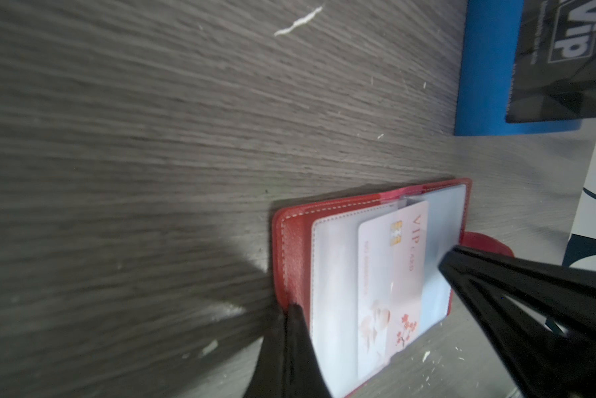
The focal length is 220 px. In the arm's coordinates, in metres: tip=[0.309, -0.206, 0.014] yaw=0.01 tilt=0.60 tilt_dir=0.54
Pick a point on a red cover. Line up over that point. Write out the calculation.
Red cover: at (293, 243)
Spot straight below the gripper: (276, 319)
Gap right in the picture ≈ 0.005 m
Gap up in the picture ≈ 0.033 m
Picture right, in the arm's axes = (cos(yaw), sin(yaw)) = (cos(0.01), sin(0.01)) = (1.000, 0.010)
Picture up, in the arm's axes = (-sin(yaw), cos(yaw)) = (-0.010, 1.000)
Move = gap right × picture right + gap up × picture up = 0.005 × (1.000, 0.010) + 0.033 × (-0.010, 1.000) = (0.005, 0.033) m
Target = tip + move = (0.309, -0.206) + (0.005, 0.033) = (0.314, -0.173) m
Distance to move = √(0.005² + 0.033²) = 0.033 m
Lined up before the move (within 0.02 m)? 0.033 ≥ 0.02, so no
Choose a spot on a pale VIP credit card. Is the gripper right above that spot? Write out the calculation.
Pale VIP credit card: at (392, 277)
Spot straight below the gripper: (276, 319)
Gap right in the picture ≈ 0.067 m
Gap up in the picture ≈ 0.003 m
Picture right, in the arm's axes = (cos(yaw), sin(yaw)) = (cos(0.01), sin(0.01)) = (1.000, 0.010)
Picture up, in the arm's axes = (-sin(yaw), cos(yaw)) = (-0.010, 1.000)
Move = gap right × picture right + gap up × picture up = 0.067 × (1.000, 0.010) + 0.003 × (-0.010, 1.000) = (0.067, 0.004) m
Target = tip + move = (0.309, -0.206) + (0.067, 0.004) = (0.376, -0.202) m
Distance to move = √(0.067² + 0.004²) = 0.067 m
Lined up (within 0.02 m)? 0.067 ≥ 0.02, so no
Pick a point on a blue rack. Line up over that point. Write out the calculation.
Blue rack: at (482, 69)
Spot straight below the gripper: (276, 319)
Gap right in the picture ≈ 0.129 m
Gap up in the picture ≈ 0.109 m
Picture right, in the arm's axes = (cos(yaw), sin(yaw)) = (cos(0.01), sin(0.01)) = (1.000, 0.010)
Picture up, in the arm's axes = (-sin(yaw), cos(yaw)) = (-0.010, 1.000)
Move = gap right × picture right + gap up × picture up = 0.129 × (1.000, 0.010) + 0.109 × (-0.010, 1.000) = (0.128, 0.110) m
Target = tip + move = (0.309, -0.206) + (0.128, 0.110) = (0.437, -0.096) m
Distance to move = √(0.128² + 0.110²) = 0.169 m
Lined up before the move (within 0.02 m)? 0.169 ≥ 0.02, so no
